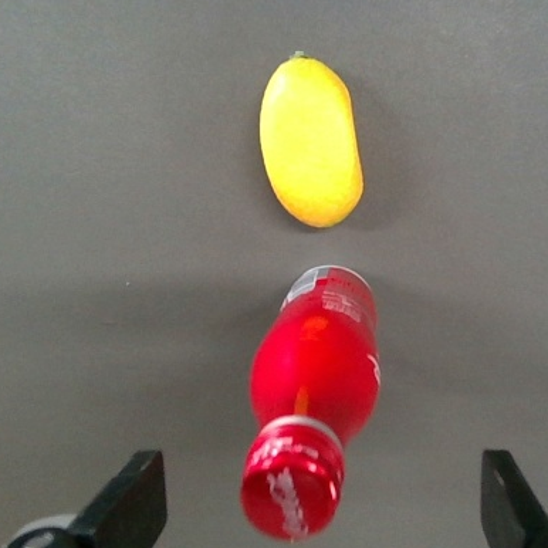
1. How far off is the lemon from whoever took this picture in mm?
~258 millimetres
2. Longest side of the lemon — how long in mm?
~84 millimetres
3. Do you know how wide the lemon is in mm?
~47 millimetres
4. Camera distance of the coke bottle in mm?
~184 millimetres
